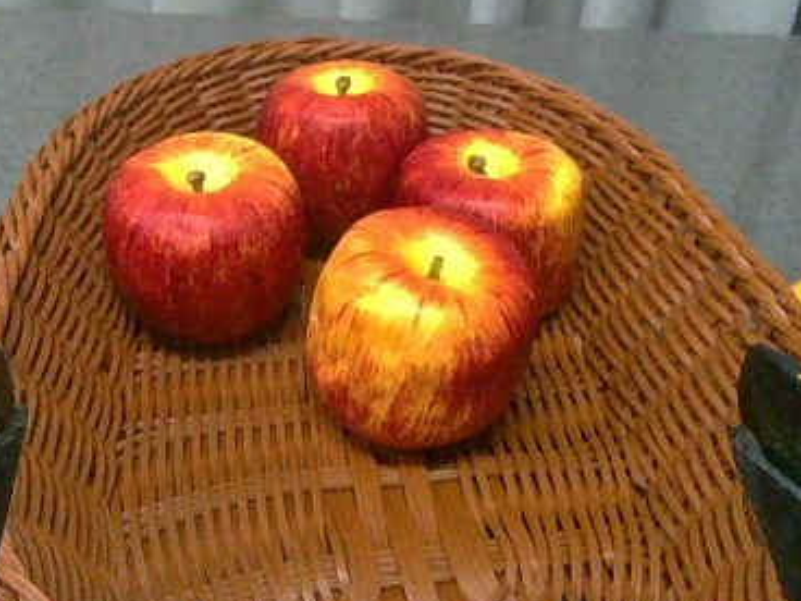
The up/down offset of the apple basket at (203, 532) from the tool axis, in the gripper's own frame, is 0.14 m down.
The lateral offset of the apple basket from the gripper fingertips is 0.03 m to the left.
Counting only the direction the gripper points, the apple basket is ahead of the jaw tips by 0.08 m.
